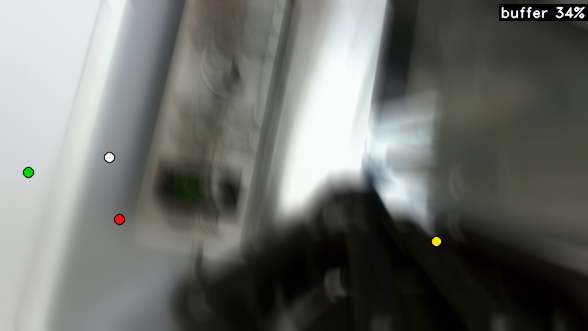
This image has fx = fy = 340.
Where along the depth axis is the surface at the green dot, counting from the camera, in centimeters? 25.9 cm
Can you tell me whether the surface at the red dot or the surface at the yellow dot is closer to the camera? The surface at the yellow dot
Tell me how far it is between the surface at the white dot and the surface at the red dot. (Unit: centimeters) 6.6 cm
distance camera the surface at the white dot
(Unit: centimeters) 28.2 cm
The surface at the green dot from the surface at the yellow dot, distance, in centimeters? 29.4 cm
